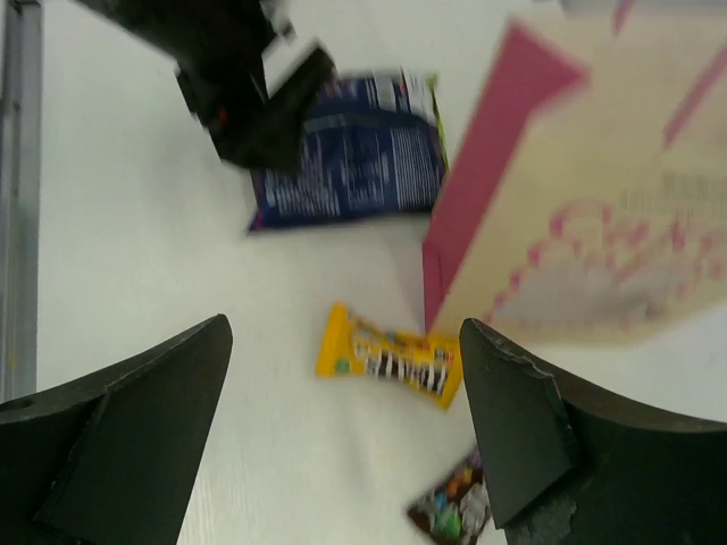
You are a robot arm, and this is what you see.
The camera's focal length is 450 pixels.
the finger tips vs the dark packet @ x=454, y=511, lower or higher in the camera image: higher
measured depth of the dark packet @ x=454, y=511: 359 mm
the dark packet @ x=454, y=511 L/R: right
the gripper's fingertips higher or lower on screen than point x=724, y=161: lower
